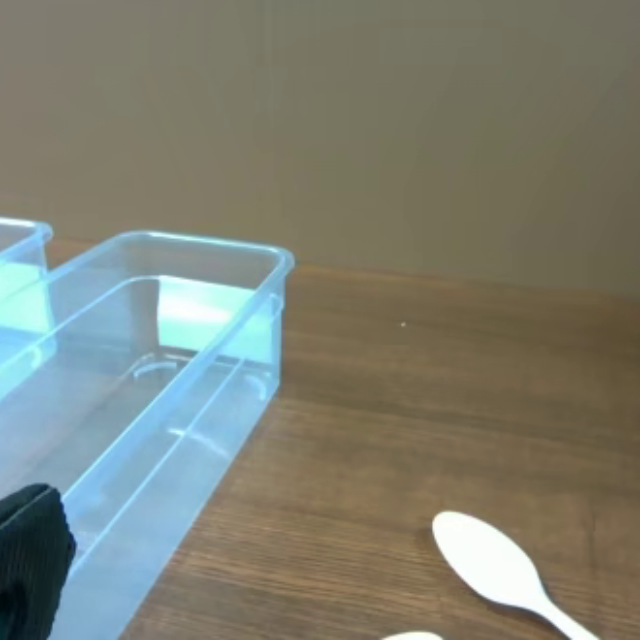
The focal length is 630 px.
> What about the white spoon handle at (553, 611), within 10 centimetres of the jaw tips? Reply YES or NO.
NO
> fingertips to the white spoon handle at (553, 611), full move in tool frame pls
right 8.4 centimetres, down 18.8 centimetres, forward 13.2 centimetres
